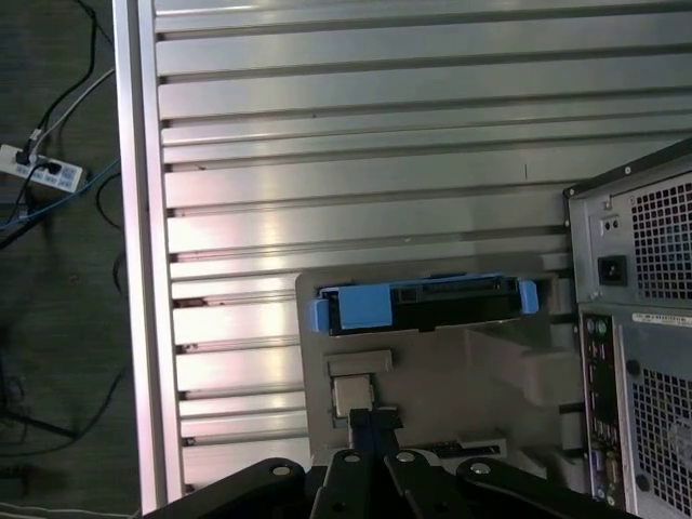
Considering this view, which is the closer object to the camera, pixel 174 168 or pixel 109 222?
pixel 174 168

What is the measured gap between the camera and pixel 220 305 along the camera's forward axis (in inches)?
14.78

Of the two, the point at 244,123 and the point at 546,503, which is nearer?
the point at 546,503

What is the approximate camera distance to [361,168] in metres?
0.38

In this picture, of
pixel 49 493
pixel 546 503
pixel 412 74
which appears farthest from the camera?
pixel 49 493

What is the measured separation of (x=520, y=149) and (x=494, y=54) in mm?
92

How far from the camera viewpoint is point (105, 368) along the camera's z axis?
118.6cm

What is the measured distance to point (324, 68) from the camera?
0.39 m

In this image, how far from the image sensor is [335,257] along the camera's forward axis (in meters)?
0.38

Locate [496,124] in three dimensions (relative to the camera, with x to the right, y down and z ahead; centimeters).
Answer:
(14.0, -12.7, 39.0)

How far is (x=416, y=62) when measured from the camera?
39.0 cm

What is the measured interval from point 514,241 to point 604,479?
0.680 feet

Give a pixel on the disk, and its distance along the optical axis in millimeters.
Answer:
(422, 306), 222 millimeters

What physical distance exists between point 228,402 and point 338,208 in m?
0.20

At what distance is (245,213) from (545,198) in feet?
0.88

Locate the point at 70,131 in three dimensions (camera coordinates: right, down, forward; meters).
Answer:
(-0.781, -0.381, 1.216)

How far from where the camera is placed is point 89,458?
117.7 centimetres

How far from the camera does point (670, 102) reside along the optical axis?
1.288 ft
